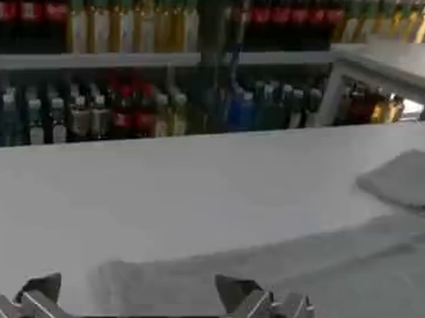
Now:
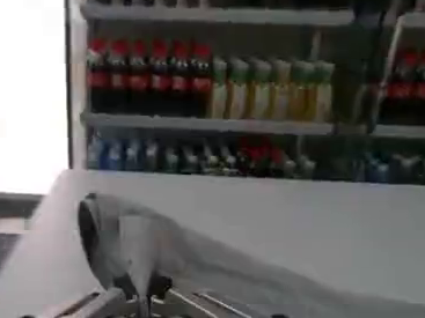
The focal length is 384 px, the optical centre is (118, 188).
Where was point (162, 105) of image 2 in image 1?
[12, 40]
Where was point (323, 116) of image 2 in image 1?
[191, 45]
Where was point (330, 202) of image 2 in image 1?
[201, 167]
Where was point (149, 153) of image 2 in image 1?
[7, 99]
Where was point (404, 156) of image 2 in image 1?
[265, 83]
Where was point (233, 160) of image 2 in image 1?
[103, 99]
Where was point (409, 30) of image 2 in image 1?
out of view
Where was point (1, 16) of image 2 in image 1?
out of view
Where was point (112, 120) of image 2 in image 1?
out of view
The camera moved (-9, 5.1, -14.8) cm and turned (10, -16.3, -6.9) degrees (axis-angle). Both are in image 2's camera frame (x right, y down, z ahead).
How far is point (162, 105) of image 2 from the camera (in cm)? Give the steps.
In image 1: (12, 40)
Lens distortion: small
Corrected for the turn = (12, 40) rotated by (-10, 16.3, 6.9) degrees = (139, 112)
Parallax in x = 139 - 162 = -23 px
Pixels from centre = 139 - 118 = 21 px
Depth = (focal length * move right - pixels from centre * move ahead) / parallax = (384 * (-9) - 21 * (-14.8)) / (-23) = (-3456 - (-310.8)) / (-23) = -3145.2 / (-23) = 136.7 cm
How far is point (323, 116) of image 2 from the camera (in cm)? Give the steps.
In image 1: (191, 45)
Lens distortion: small
Corrected for the turn = (191, 45) rotated by (-10, 16.3, 6.9) degrees = (322, 124)
Parallax in y = 124 - 116 = 8 px, too small to triangulate
Depth by eye ≈ 132.9 cm
